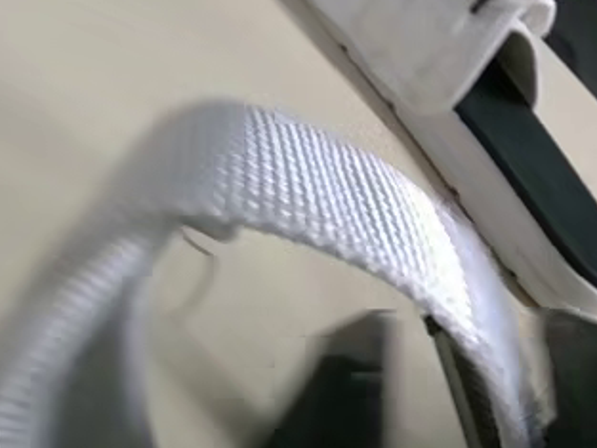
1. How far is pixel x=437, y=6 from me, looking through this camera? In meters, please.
Approximately 0.322 m
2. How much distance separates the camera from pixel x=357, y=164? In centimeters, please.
Approximately 7.5 cm
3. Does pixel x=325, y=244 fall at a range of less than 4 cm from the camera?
No
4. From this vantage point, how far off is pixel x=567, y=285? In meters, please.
Approximately 0.313 m
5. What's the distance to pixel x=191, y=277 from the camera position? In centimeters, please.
Approximately 20.4 cm
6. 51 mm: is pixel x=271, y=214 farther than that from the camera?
Yes
